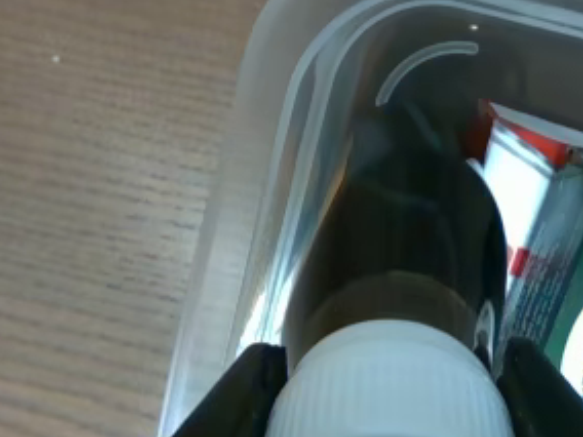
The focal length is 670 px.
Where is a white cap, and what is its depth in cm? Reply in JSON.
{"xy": [389, 427], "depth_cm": 6.8}
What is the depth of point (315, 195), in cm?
19.1
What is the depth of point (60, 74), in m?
0.19
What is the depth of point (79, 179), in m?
0.19
